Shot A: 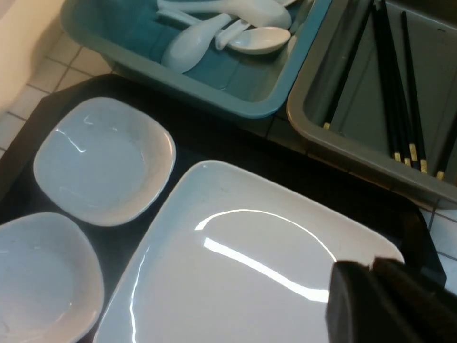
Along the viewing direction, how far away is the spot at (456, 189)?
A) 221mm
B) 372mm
B
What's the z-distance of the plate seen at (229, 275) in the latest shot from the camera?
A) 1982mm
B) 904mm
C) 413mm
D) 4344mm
C
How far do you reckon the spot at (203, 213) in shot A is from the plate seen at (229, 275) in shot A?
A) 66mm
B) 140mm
A
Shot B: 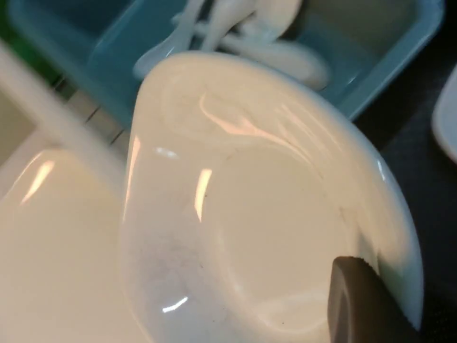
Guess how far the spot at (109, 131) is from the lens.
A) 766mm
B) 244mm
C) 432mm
C
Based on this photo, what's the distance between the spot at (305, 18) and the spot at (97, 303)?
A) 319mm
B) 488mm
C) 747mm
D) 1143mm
A
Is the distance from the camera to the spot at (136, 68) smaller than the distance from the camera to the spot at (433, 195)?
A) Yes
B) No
B
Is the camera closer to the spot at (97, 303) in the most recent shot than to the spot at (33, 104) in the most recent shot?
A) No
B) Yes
A
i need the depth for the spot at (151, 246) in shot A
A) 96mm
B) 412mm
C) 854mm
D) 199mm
B
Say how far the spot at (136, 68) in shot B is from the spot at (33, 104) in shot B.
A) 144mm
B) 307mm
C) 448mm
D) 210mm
A
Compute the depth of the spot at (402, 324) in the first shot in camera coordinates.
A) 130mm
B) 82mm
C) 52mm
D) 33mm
B
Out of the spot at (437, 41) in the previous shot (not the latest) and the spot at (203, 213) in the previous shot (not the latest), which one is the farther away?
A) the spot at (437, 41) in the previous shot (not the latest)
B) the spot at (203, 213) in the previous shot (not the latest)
A
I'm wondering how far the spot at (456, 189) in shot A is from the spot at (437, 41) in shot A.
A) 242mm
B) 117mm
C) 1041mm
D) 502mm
A
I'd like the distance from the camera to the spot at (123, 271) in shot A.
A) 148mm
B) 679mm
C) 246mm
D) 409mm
D
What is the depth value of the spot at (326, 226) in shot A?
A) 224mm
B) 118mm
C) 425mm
C
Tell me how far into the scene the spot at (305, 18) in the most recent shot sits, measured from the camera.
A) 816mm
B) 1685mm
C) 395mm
C
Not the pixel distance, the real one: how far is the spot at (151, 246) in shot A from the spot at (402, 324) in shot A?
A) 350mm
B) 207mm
A
